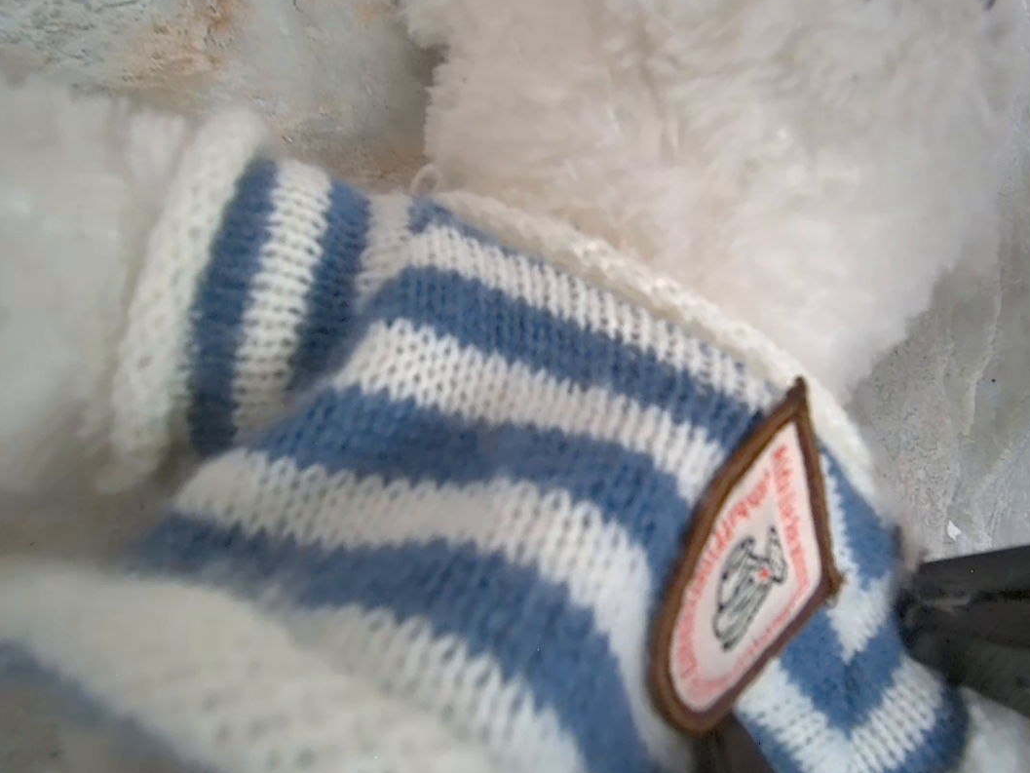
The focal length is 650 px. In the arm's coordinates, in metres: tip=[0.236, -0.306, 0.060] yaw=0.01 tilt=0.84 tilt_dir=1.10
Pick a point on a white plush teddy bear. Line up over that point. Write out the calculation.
White plush teddy bear: pixel (325, 338)
Going straight down, the gripper lands at: (421, 652)
Error right in the image ~ -0.035 m
Error up in the image ~ 0.046 m
Image right, in the arm's axes = (cos(yaw), sin(yaw)) = (cos(0.01), sin(0.01)) = (1.000, 0.010)
Image up, in the arm's axes = (-sin(yaw), cos(yaw)) = (-0.010, 1.000)
Move = error right * image right + error up * image up = -0.035 * (1.000, 0.010) + 0.046 * (-0.010, 1.000) = (-0.035, 0.046) m
Goal = tip + move = (0.236, -0.306) + (-0.035, 0.046) = (0.201, -0.260) m
Length of the move = sqrt((-0.035)**2 + 0.046**2) = 0.058 m
Already lined up (within 0.02 m)? 0.058 >= 0.02, so no
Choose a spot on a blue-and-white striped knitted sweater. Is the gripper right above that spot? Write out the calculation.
Blue-and-white striped knitted sweater: pixel (462, 415)
Going straight down, the gripper lands at: (421, 652)
Error right in the image ~ -0.021 m (measured parallel to the ground, though from here the point appears right of the landing spot)
Error up in the image ~ 0.036 m
Image right, in the arm's axes = (cos(yaw), sin(yaw)) = (cos(0.01), sin(0.01)) = (1.000, 0.010)
Image up, in the arm's axes = (-sin(yaw), cos(yaw)) = (-0.010, 1.000)
Move = error right * image right + error up * image up = -0.021 * (1.000, 0.010) + 0.036 * (-0.010, 1.000) = (-0.021, 0.036) m
Goal = tip + move = (0.236, -0.306) + (-0.021, 0.036) = (0.215, -0.270) m
Length of the move = sqrt((-0.021)**2 + 0.036**2) = 0.042 m
Lined up (within 0.02 m)? 0.042 >= 0.02, so no
